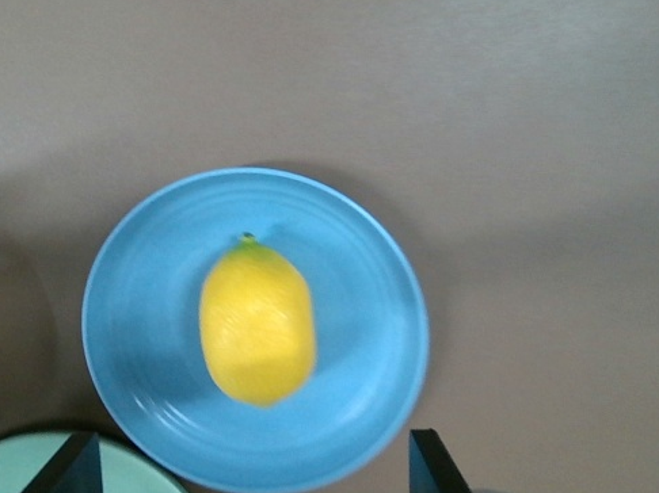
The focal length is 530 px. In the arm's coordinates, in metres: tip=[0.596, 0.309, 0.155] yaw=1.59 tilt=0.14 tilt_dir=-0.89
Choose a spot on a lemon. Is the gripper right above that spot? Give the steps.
Lemon: pixel (255, 298)
Going straight down, the gripper lands at: (287, 330)
Offset right in the image: about -0.016 m
Offset up in the image: about 0.016 m
Image right, in the arm's axes = (cos(yaw), sin(yaw)) = (cos(1.59), sin(1.59)) = (-0.019, 1.000)
Image up, in the arm's axes = (-sin(yaw), cos(yaw)) = (-1.000, -0.019)
Move = offset right * image right + offset up * image up = -0.016 * (-0.019, 1.000) + 0.016 * (-1.000, -0.019) = (-0.016, -0.016) m
Target = tip + move = (0.596, 0.309) + (-0.016, -0.016) = (0.580, 0.293) m
Length of the move = sqrt((-0.016)^2 + (-0.016)^2) = 0.023 m
Lined up (within 0.02 m)? 0.023 >= 0.02, so no
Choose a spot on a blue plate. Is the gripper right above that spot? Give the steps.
Blue plate: pixel (301, 444)
Going straight down, the gripper lands at: (287, 330)
Offset right in the image: about 0.002 m
Offset up in the image: about -0.094 m
Image right, in the arm's axes = (cos(yaw), sin(yaw)) = (cos(1.59), sin(1.59)) = (-0.019, 1.000)
Image up, in the arm's axes = (-sin(yaw), cos(yaw)) = (-1.000, -0.019)
Move = offset right * image right + offset up * image up = 0.002 * (-0.019, 1.000) + (-0.094) * (-1.000, -0.019) = (0.094, 0.004) m
Target = tip + move = (0.596, 0.309) + (0.094, 0.004) = (0.690, 0.313) m
Length of the move = sqrt(0.094^2 + 0.004^2) = 0.094 m
Lined up (within 0.02 m)? 0.094 >= 0.02, so no
